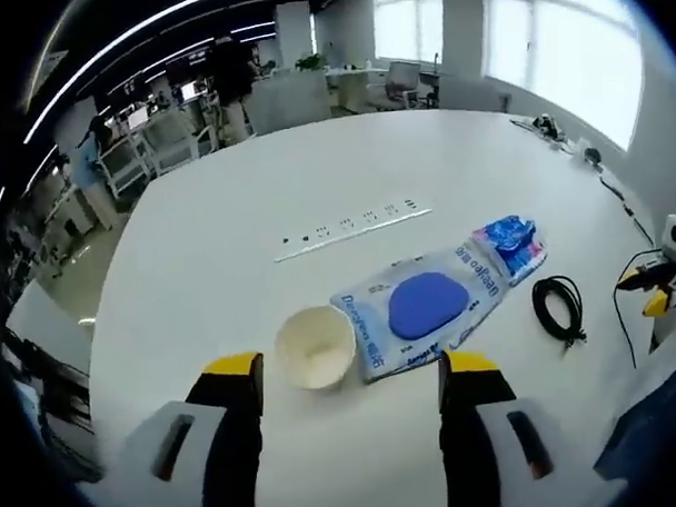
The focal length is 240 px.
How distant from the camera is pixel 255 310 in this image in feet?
0.949

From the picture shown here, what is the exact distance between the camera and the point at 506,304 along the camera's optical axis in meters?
0.256

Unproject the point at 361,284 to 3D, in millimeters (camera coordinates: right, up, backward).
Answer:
(29, -38, -286)

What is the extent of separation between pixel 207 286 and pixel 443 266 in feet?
1.136

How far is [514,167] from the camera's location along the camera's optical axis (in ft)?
1.653

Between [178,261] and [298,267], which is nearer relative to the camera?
[298,267]

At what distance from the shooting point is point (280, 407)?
0.206 metres

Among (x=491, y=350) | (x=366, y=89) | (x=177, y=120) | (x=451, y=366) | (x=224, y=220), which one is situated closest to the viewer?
(x=451, y=366)

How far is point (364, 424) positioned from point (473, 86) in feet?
5.436

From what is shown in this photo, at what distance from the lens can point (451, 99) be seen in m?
1.068

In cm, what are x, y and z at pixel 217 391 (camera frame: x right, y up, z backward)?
(-4.7, -5.3, -7.0)

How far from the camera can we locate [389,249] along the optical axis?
0.340 m

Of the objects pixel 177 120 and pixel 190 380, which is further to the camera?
pixel 177 120

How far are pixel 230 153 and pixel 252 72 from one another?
5.905 feet

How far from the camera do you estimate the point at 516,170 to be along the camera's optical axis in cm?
49.1

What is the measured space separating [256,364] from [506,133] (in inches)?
43.72

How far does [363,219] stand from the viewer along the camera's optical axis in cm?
38.7

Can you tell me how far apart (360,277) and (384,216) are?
13.0cm

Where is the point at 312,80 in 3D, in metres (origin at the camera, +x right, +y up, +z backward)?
(-0.167, 1.037, -1.130)

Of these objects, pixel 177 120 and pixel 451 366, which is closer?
pixel 451 366

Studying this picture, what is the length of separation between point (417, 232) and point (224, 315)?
12.34 inches

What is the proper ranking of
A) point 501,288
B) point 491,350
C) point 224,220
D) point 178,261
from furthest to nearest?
1. point 224,220
2. point 178,261
3. point 501,288
4. point 491,350

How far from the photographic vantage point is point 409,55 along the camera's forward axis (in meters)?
2.436
